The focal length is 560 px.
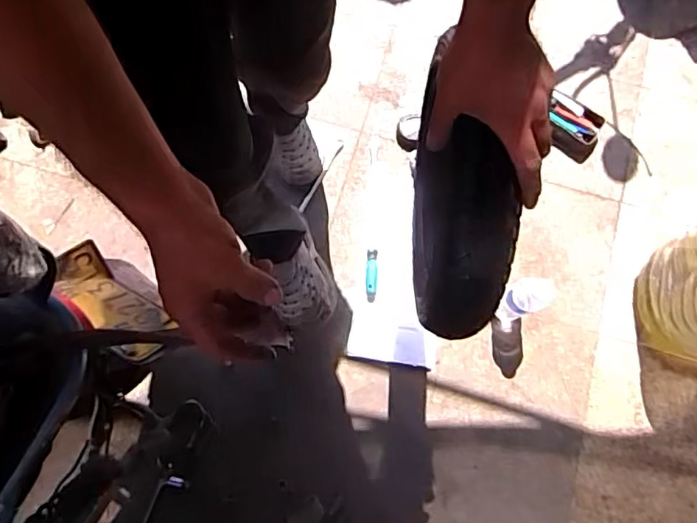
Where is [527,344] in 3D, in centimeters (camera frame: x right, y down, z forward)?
(37.2, 16.8, 118.2)

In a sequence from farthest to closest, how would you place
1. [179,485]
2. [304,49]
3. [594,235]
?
1. [594,235]
2. [179,485]
3. [304,49]

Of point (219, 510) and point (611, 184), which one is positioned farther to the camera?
point (611, 184)

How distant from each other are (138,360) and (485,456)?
2.409 feet

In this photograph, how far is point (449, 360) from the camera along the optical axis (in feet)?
3.836

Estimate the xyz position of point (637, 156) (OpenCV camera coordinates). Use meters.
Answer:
(0.653, -0.241, 1.259)

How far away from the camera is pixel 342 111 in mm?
1287

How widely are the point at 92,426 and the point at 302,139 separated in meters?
0.709

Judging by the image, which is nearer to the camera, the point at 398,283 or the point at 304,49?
the point at 304,49

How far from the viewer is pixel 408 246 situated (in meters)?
1.186

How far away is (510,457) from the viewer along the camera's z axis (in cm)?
113.2

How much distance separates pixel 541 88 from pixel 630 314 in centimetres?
89.0

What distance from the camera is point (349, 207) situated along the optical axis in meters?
1.231

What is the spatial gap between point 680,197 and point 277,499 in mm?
1063

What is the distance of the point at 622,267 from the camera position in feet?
3.986

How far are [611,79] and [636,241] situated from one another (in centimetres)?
39.2

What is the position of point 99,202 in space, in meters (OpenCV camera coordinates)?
(-0.566, -0.136, 1.242)

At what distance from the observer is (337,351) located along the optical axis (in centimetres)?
117.3

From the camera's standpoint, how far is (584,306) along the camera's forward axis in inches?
47.07

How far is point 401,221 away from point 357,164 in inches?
6.73

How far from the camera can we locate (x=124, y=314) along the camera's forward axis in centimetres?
73.4

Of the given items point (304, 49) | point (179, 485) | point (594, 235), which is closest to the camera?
point (304, 49)
